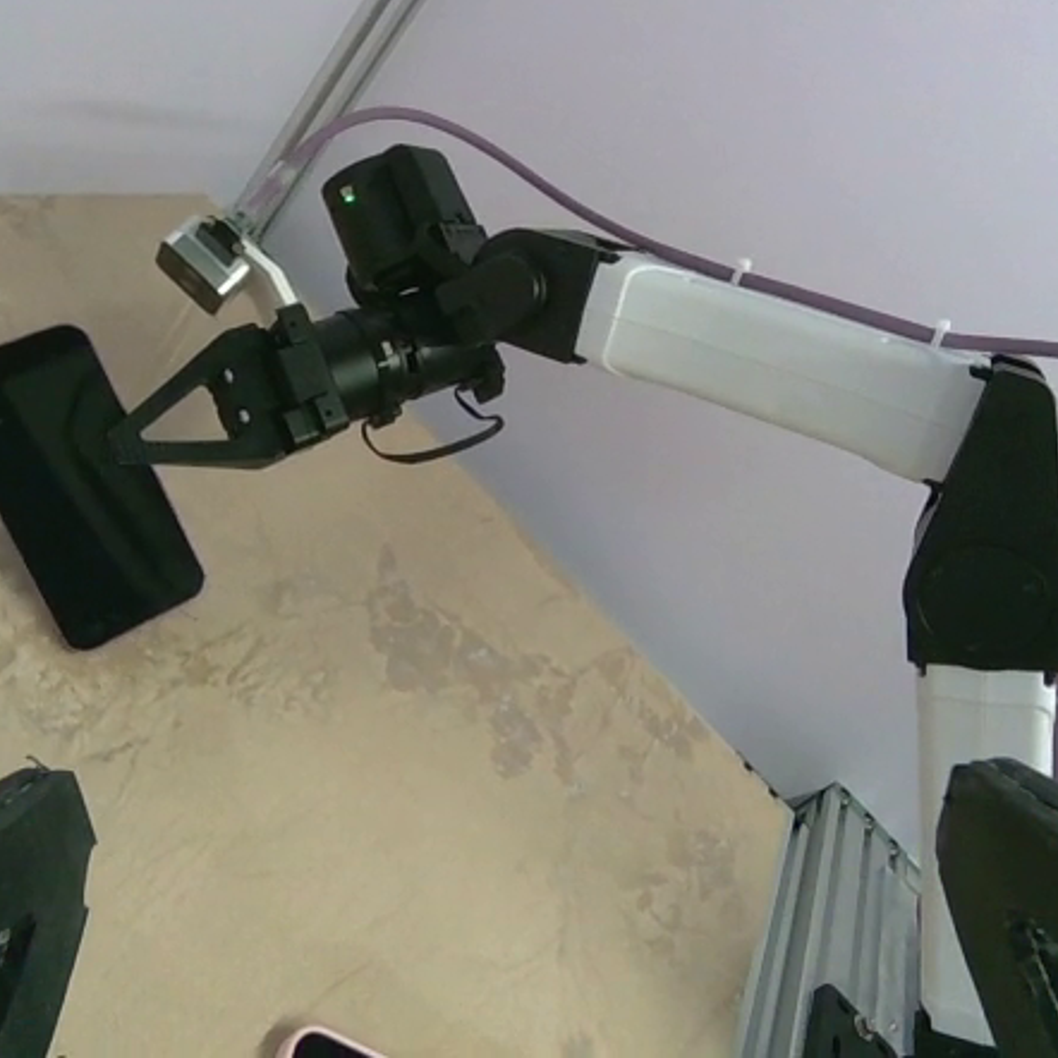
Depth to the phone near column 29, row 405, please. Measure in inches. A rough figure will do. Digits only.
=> 17
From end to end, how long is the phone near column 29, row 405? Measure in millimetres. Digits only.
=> 146
